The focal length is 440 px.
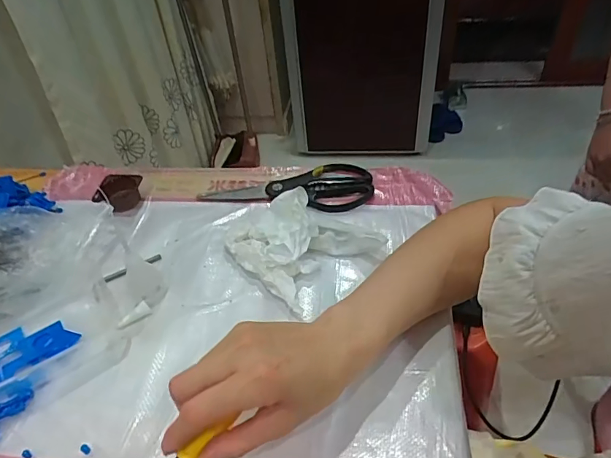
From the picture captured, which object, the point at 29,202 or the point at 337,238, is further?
the point at 29,202

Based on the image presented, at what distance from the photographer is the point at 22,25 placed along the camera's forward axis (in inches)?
36.67

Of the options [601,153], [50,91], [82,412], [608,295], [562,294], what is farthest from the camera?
[50,91]

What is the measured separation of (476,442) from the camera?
561mm

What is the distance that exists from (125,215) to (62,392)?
23.6 cm

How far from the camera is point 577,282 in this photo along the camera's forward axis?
12.22 inches

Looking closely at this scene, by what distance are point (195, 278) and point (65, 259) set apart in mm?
151

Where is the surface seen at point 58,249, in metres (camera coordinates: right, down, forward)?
(-0.278, 0.022, 0.487)

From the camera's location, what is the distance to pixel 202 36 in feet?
5.708

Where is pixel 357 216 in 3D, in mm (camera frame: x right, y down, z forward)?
(62, -15, 533)

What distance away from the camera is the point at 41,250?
480mm

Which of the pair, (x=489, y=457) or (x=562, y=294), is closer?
(x=562, y=294)

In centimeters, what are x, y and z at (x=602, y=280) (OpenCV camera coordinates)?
(19.0, 3.3, 28.9)

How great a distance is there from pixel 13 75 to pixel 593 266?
118.9cm

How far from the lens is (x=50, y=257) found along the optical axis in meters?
0.481

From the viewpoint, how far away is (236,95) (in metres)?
2.131

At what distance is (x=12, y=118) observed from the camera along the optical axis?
992 mm

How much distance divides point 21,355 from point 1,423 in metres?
0.064

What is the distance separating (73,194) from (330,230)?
40.3 cm

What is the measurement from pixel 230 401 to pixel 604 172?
2.409ft

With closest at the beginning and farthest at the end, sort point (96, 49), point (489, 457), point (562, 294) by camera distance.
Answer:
point (562, 294)
point (489, 457)
point (96, 49)

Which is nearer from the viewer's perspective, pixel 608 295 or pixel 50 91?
pixel 608 295

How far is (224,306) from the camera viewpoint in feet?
1.481
